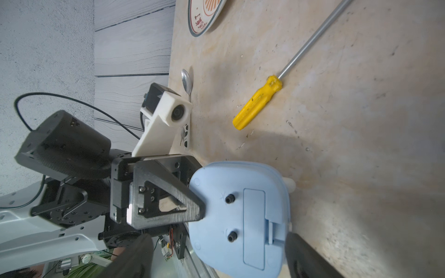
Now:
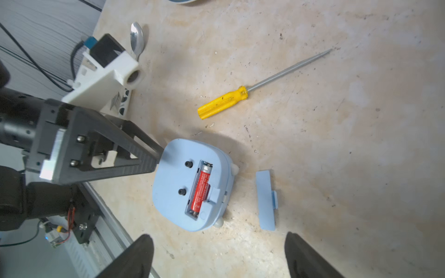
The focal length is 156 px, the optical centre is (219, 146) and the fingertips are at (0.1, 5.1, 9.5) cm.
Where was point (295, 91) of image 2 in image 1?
[348, 44]
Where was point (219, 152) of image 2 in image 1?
[263, 168]
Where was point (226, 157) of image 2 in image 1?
[273, 171]
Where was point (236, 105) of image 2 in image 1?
[272, 100]
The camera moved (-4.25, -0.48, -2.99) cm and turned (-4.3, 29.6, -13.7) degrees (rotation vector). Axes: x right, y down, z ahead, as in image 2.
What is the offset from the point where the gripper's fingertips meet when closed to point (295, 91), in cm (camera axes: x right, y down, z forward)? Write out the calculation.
Same point in image 1: (348, 44)
Lens distortion: small
With the camera's turn undone = (348, 44) rotated by (4.3, -29.6, 13.7) degrees = (265, 73)
Shift in x = 265 - 295 = -30 px
Pixels from centre = 265 - 219 = 46 px
Depth = (focal length * move right - pixels from centre * move ahead) / shift = (156 * (-4.25) - 46 * (-2.99)) / (-30) = (-663 - (-137.54)) / (-30) = -525.46 / (-30) = 17.5 cm
Right of the camera: about 8.6 cm
Down from the camera: about -5.8 cm
From the fingertips = (right, down, depth) - fingertips = (8.6, -5.8, 17.5) - (0.1, 5.1, 9.5) = (8.5, -10.9, 8.0) cm
If I closed now, would that point be between the fingertips? no
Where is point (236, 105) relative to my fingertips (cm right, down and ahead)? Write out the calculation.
Same point in image 1: (272, 100)
Lens distortion: small
With the camera's turn undone = (272, 100) rotated by (4.3, -29.6, 13.7) degrees = (201, 94)
Shift in x = 201 - 236 = -35 px
Pixels from centre = 201 - 219 = -18 px
Depth = (focal length * move right - pixels from centre * move ahead) / shift = (156 * (-4.25) - (-18) * (-2.99)) / (-35) = (-663 - 53.82) / (-35) = -716.82 / (-35) = 20.5 cm
Right of the camera: about 2.3 cm
Down from the camera: about -5.1 cm
From the fingertips = (right, down, depth) - fingertips = (2.3, -5.1, 20.5) - (0.1, 5.1, 9.5) = (2.2, -10.2, 11.0) cm
If I closed now, would that point be between the fingertips? no
